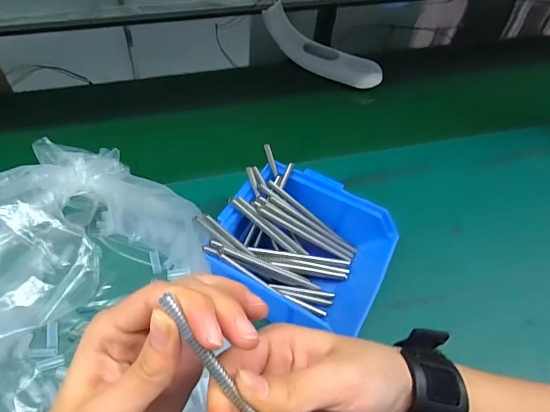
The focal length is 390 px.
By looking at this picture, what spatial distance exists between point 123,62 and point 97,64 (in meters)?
0.10

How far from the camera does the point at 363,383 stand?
187mm

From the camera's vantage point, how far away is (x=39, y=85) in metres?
1.56

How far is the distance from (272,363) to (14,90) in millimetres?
1863

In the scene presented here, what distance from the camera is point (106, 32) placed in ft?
5.23

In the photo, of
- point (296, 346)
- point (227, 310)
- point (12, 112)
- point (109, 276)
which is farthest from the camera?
point (12, 112)

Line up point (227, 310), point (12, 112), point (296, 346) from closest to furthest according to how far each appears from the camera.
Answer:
point (227, 310)
point (296, 346)
point (12, 112)

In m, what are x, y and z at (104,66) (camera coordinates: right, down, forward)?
(-0.739, -0.604, 1.625)

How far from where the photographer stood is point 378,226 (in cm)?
35.9

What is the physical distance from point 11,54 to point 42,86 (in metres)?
0.15

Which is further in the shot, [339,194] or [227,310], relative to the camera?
[339,194]

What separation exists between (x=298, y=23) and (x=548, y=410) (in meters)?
1.37

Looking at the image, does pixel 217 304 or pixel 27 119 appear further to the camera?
pixel 27 119

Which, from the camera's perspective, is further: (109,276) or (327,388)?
(109,276)

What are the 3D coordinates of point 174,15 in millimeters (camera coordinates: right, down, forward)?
(-182, -345, 684)

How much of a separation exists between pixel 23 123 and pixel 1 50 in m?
0.30

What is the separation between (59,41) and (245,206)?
163.0 cm

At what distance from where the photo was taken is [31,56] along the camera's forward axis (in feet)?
4.98

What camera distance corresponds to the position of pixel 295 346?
0.20 meters

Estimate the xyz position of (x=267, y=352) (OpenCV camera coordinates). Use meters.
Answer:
(-0.004, 0.072, 0.194)

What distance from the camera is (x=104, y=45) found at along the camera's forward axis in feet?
5.26

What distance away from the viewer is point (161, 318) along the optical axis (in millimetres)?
154

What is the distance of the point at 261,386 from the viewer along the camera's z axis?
6.57 inches
